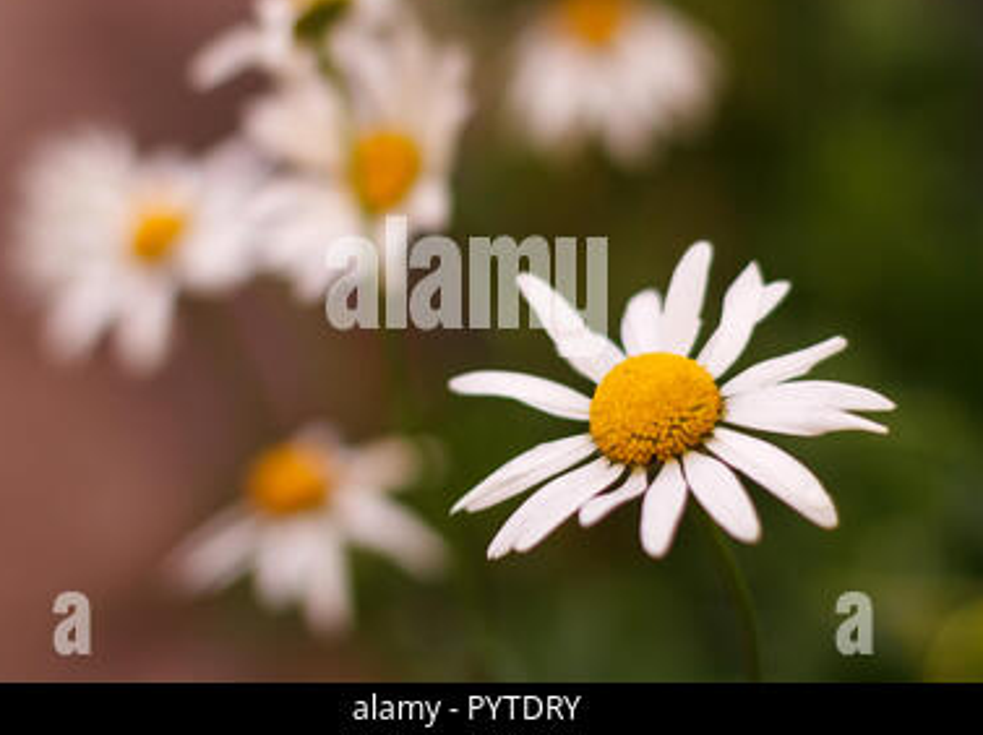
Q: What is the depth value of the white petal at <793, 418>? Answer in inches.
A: About 7.0 in.
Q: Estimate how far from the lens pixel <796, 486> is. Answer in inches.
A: It's about 6.7 in away.
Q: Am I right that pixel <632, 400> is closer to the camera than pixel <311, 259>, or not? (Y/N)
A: Y
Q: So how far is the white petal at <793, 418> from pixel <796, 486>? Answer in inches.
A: Close to 0.3 in.
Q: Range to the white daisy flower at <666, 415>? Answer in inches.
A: That's 7.1 in.
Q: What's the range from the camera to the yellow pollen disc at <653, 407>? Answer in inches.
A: 7.1 in from the camera.
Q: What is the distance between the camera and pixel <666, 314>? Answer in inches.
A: It's 7.7 in away.
